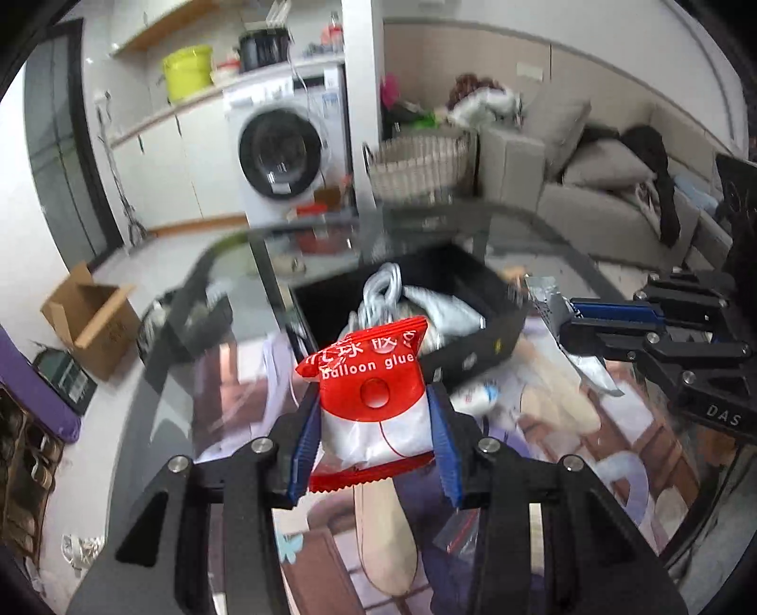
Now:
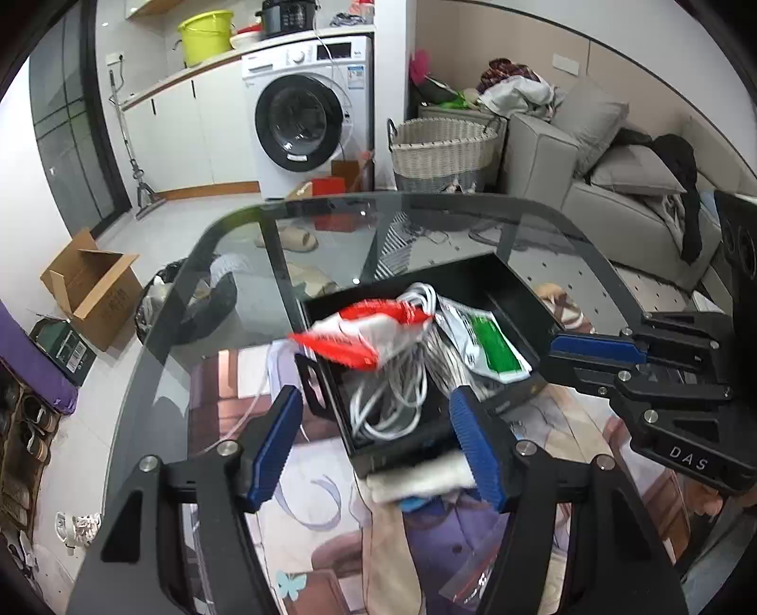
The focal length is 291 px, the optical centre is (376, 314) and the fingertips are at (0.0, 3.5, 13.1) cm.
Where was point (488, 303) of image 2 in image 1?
[457, 285]
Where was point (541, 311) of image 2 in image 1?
[501, 283]
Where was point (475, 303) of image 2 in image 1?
[443, 287]
